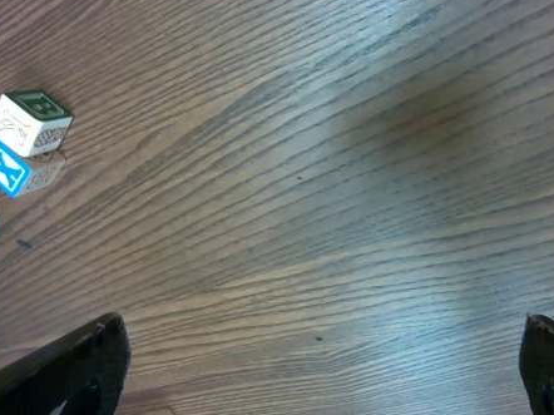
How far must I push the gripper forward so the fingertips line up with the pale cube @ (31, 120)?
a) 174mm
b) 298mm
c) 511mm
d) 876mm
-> a) 174mm
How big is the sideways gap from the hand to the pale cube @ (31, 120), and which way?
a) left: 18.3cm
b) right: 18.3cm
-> a) left: 18.3cm
